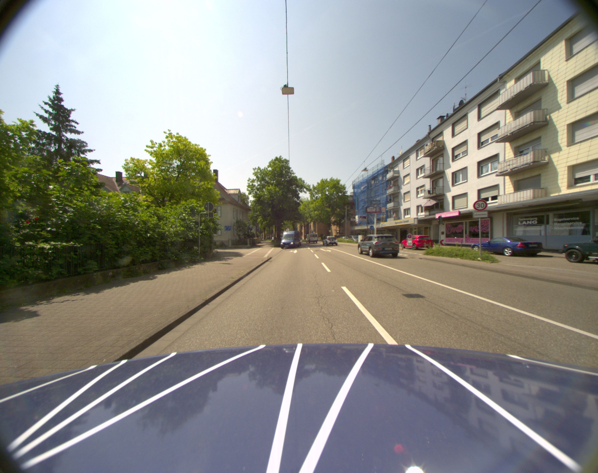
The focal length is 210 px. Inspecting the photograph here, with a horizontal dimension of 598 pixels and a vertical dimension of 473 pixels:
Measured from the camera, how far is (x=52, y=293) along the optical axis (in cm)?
546

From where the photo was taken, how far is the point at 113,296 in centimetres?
587

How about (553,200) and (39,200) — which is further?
(553,200)

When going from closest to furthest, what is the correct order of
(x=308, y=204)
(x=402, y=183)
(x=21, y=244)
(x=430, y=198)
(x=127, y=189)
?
(x=21, y=244) → (x=430, y=198) → (x=127, y=189) → (x=402, y=183) → (x=308, y=204)

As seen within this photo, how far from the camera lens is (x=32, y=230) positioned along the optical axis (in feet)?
17.8

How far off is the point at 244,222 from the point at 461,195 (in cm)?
3193

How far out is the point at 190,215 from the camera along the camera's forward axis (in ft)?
49.0

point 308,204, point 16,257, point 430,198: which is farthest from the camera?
point 308,204

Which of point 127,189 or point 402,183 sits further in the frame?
point 402,183

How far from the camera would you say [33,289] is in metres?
5.20

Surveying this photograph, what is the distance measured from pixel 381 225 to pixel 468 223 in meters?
18.4

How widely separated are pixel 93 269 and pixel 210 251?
881cm

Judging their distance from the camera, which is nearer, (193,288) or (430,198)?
(193,288)

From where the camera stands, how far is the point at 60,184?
7157mm

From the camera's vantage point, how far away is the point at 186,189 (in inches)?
752

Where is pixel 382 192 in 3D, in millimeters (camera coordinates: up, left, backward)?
(9409, -16598, -42225)

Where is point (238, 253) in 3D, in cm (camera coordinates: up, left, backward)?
(-150, 627, -2124)

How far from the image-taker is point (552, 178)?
48.6ft

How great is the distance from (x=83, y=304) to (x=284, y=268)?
772cm

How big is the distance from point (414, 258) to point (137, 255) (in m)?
15.8

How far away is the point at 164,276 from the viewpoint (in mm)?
8916

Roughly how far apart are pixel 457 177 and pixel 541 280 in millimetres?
22513

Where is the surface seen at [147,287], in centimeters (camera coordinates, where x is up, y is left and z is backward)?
(-161, 510, -702)
